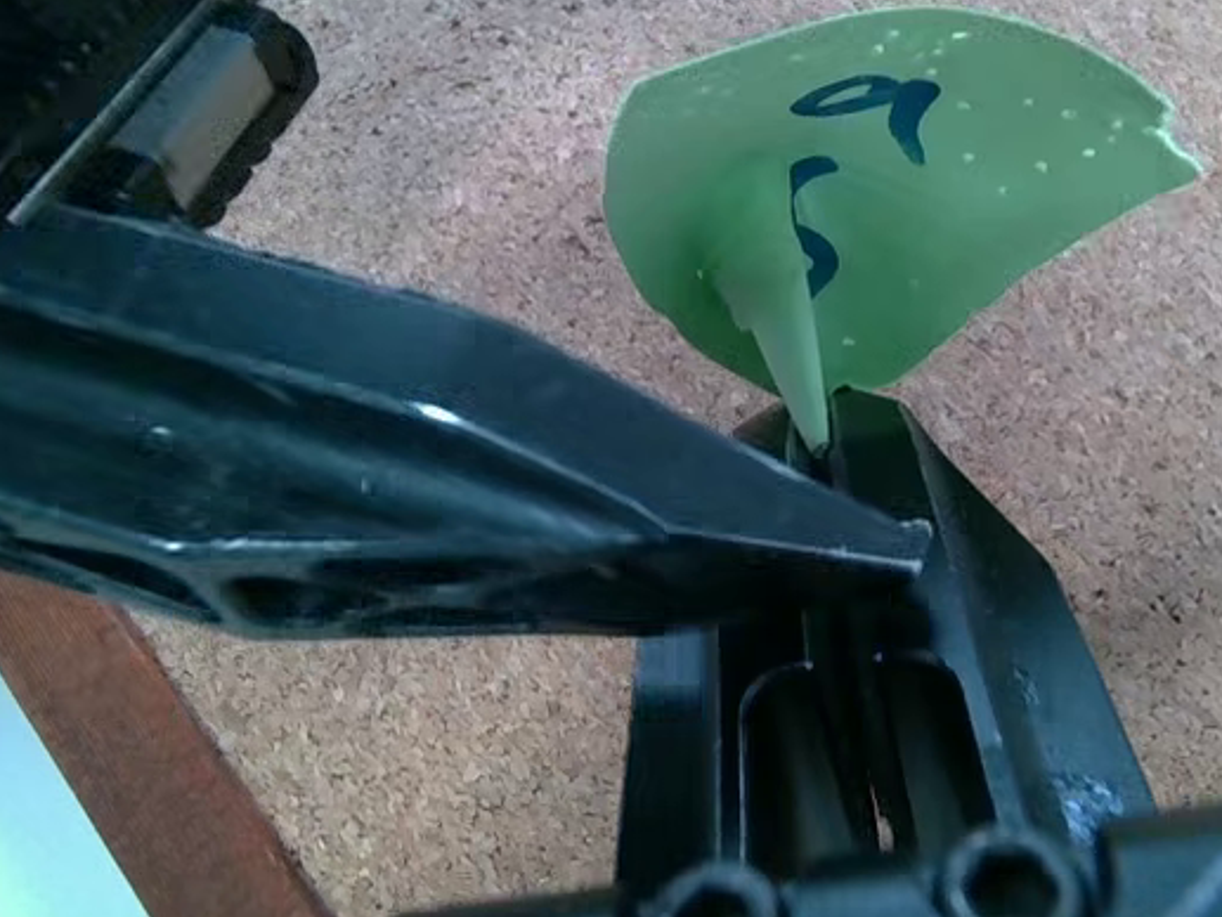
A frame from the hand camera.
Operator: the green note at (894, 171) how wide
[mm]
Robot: It's about 49 mm across.
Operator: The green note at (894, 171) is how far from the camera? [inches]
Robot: I'd estimate 3.9 in.
